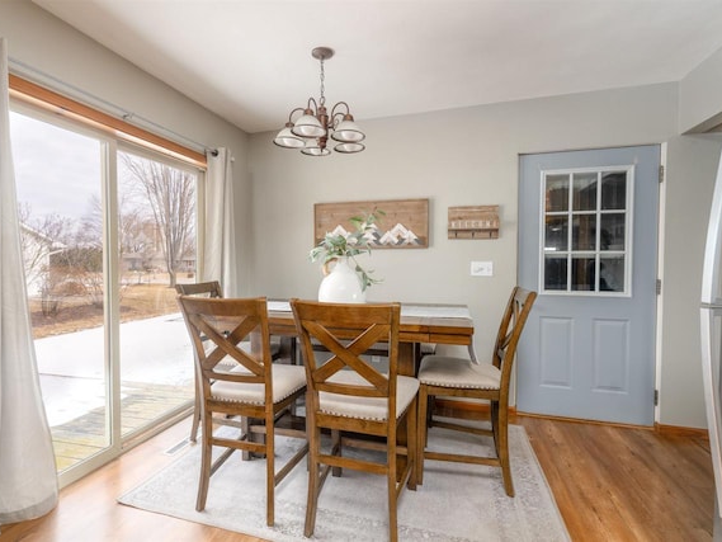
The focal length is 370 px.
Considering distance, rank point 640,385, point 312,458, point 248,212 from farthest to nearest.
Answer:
point 248,212 > point 640,385 > point 312,458

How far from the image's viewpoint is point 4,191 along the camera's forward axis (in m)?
1.52

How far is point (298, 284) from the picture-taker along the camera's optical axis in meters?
3.43

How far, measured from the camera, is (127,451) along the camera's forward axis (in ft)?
7.42

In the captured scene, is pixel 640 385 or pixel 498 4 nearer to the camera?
pixel 498 4

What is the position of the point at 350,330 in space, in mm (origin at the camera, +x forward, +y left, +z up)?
(1784, 53, -291)

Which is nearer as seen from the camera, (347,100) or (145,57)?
(145,57)

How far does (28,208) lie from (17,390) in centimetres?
88

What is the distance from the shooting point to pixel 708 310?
1216mm

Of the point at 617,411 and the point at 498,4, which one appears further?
the point at 617,411

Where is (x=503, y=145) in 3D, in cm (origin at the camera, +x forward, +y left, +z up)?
(294, -112, 99)

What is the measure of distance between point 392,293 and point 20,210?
2483mm

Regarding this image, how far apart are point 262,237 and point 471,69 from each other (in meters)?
2.26

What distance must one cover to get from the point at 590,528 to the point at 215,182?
3.20m

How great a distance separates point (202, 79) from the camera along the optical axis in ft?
8.19

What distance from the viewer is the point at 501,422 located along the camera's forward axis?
6.16 feet

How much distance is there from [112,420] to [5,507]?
66 cm

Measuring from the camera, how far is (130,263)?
2375 millimetres

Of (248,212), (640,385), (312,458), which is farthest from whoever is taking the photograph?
(248,212)

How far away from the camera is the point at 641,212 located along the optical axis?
275 cm

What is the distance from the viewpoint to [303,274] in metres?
3.42

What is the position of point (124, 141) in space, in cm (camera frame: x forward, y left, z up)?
(230, 153, 84)

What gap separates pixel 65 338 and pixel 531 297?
2477mm
